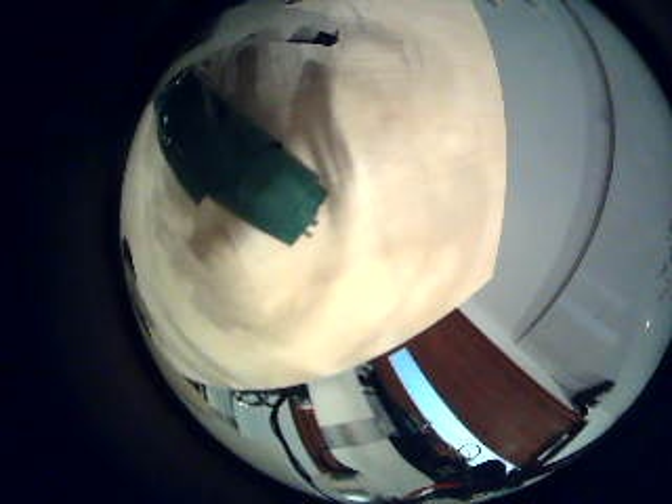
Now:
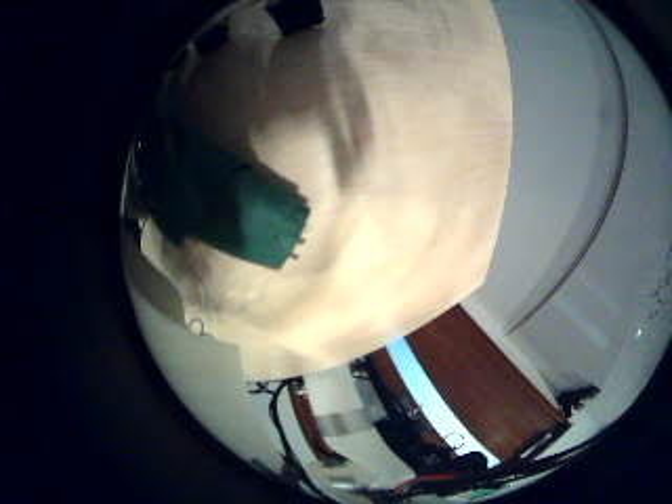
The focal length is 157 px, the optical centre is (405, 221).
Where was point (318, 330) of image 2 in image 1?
[324, 329]
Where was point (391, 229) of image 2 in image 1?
[399, 217]
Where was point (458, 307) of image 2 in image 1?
[463, 318]
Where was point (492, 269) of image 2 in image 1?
[494, 277]
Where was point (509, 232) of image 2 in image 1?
[508, 237]
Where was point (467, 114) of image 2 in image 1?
[460, 115]
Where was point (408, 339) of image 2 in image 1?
[412, 353]
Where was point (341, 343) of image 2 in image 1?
[347, 345]
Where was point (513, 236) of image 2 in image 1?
[513, 241]
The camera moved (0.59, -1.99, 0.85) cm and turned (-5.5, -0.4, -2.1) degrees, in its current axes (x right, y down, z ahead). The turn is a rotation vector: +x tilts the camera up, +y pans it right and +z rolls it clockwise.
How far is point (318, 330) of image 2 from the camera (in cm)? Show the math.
In image 1: (324, 329)
Lens distortion: too large to triangulate
Depth by eye: about 12.4 cm
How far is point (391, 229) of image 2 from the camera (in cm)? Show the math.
In image 1: (399, 217)
Lens distortion: small
Corrected for the turn = (399, 217) rotated by (5.5, 0.4, 2.1) degrees = (400, 202)
Parallax in y = 202 - 229 = -27 px
Pixels from centre = 202 - 221 = -19 px
Depth = (focal length * move down - pixels from centre * move ahead) / parallax = (157 * (-1.99) - (-19) * 0.85) / (-27) = (-312.43 - (-16.15)) / (-27) = -296.28 / (-27) = 11.0 cm
